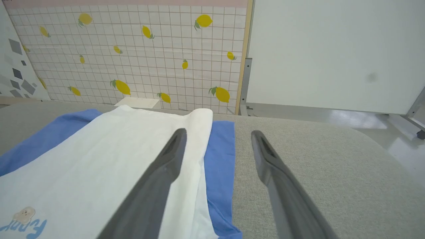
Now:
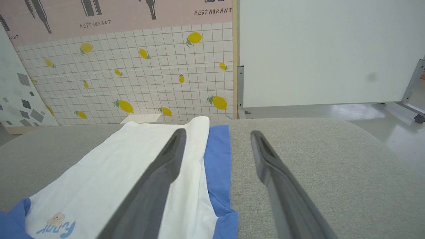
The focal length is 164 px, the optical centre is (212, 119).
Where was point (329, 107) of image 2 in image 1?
[329, 111]
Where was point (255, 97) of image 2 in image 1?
[259, 93]
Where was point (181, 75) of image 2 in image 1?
[185, 60]
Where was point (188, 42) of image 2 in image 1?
[196, 25]
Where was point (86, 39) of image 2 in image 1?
[86, 9]
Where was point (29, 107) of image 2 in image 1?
[20, 77]
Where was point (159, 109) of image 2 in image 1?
[158, 94]
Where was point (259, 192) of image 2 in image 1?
[266, 207]
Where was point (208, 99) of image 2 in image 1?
[210, 89]
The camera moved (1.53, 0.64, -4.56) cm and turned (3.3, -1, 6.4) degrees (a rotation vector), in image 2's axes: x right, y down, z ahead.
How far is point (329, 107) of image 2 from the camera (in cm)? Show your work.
Same point in image 1: (329, 111)
Lens distortion: small
Corrected for the turn = (329, 111) rotated by (-3.3, 1, -6.4) degrees = (332, 107)
Disparity in x = 332 - 329 = 3 px, too small to triangulate
Depth by eye ~ 120.2 cm
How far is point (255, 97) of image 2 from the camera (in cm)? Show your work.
Same point in image 1: (259, 93)
Lens distortion: small
Corrected for the turn = (259, 93) rotated by (-3.3, 1, -6.4) degrees = (259, 97)
Disparity in x = 259 - 255 = 4 px, too small to triangulate
Depth by eye ~ 112.4 cm
